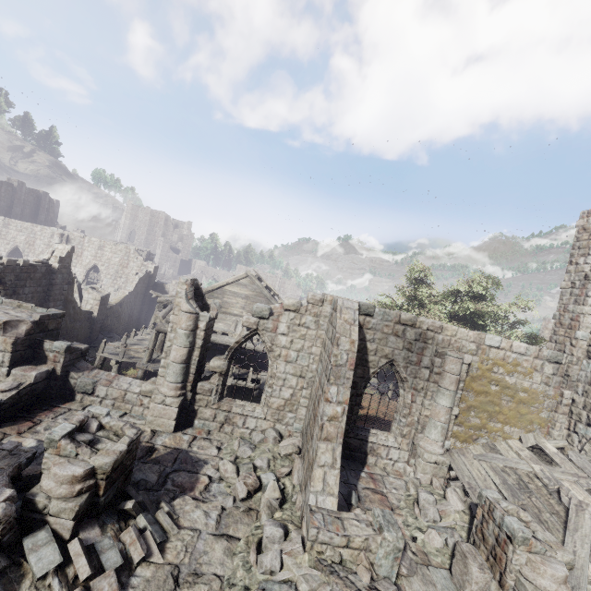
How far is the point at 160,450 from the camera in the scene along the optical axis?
9.42 meters

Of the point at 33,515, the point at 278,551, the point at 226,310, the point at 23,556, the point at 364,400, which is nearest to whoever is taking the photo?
the point at 23,556

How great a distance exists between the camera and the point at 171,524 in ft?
22.2

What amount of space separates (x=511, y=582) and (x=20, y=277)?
2330 cm

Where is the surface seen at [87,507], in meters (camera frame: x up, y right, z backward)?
(-4.16, -4.09, -5.80)

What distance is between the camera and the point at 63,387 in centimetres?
1101

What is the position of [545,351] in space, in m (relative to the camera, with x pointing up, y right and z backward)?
(-2.19, 9.81, -11.60)

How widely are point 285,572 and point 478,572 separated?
4306mm

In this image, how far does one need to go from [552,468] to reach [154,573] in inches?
484

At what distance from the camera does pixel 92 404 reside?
36.3 feet

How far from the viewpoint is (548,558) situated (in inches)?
249

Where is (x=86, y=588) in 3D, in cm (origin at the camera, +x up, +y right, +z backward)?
(-502, -358, -506)

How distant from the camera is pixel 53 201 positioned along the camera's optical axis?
43.7m

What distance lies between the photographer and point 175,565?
602 cm

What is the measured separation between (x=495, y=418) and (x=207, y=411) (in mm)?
11216

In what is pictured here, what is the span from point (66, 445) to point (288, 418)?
7.16 m

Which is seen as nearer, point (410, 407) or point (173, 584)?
point (173, 584)

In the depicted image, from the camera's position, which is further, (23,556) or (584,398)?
(584,398)

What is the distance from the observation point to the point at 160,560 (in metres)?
6.01

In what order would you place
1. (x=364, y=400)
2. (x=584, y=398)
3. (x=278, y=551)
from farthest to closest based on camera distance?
(x=364, y=400)
(x=584, y=398)
(x=278, y=551)

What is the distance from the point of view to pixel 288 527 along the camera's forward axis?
280 inches

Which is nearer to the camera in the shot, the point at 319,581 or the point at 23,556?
the point at 23,556

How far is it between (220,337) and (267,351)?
255 inches
